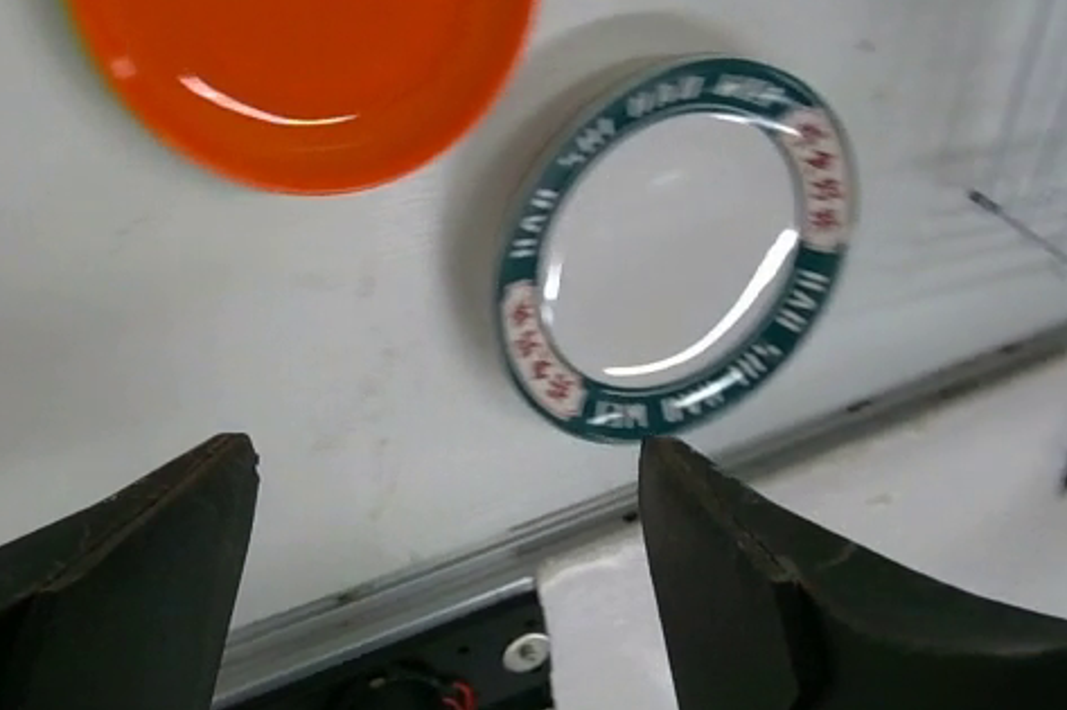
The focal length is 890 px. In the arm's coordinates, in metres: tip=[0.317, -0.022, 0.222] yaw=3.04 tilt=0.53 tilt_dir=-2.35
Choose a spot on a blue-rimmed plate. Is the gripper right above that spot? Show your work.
Blue-rimmed plate: pixel (677, 237)
Spot straight below the gripper: (275, 171)
Offset right in the image ≈ 0.182 m
Offset up in the image ≈ -0.058 m
Image right, in the arm's axes = (cos(yaw), sin(yaw)) = (cos(3.04), sin(3.04)) = (-0.995, 0.101)
Image up, in the arm's axes = (-sin(yaw), cos(yaw)) = (-0.101, -0.995)
Move = offset right × image right + offset up × image up = 0.182 × (-0.995, 0.101) + (-0.058) × (-0.101, -0.995) = (-0.175, 0.076) m
Target = tip + move = (0.317, -0.022) + (-0.175, 0.076) = (0.142, 0.054) m
Length of the move = √((-0.175)² + 0.076²) = 0.191 m
Lined up (within 0.02 m)? 0.191 ≥ 0.02, so no
